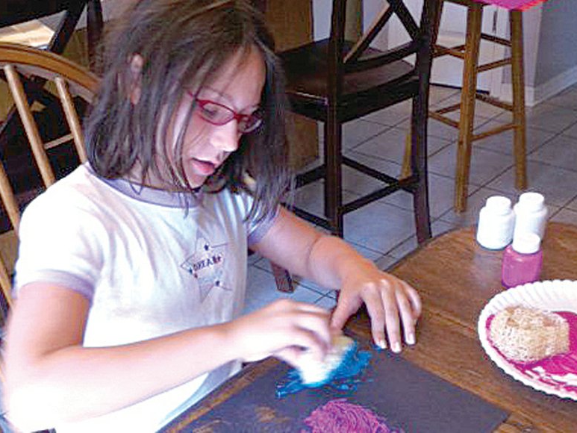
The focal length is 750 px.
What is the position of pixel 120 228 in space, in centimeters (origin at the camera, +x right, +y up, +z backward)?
(-21, -2, -94)

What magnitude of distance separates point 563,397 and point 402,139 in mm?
2443

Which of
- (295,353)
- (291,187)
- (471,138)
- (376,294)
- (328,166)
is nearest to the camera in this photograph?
(295,353)

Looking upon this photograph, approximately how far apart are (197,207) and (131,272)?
0.14 meters

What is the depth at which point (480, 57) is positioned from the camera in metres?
3.72

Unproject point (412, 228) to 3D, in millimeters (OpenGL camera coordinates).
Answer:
(415, -41, -2527)

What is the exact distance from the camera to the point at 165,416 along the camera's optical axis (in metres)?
0.99

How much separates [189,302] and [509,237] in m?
0.47

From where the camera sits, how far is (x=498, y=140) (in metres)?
3.20

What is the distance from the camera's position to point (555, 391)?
2.67ft

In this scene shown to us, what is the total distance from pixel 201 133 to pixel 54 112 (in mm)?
944

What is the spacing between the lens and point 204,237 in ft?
3.41

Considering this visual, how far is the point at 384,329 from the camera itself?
92 cm

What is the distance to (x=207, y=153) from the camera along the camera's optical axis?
3.06 feet

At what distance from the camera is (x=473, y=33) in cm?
245

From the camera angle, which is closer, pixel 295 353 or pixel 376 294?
pixel 295 353

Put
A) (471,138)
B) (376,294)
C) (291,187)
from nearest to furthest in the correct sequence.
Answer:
(376,294), (291,187), (471,138)

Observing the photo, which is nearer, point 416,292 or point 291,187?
point 416,292

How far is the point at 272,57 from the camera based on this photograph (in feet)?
3.17

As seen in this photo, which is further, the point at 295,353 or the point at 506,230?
the point at 506,230

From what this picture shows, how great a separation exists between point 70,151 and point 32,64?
641 mm

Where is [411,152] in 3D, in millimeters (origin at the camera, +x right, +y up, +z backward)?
(367, 190, -2250)

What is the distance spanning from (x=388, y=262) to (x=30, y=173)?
114 centimetres
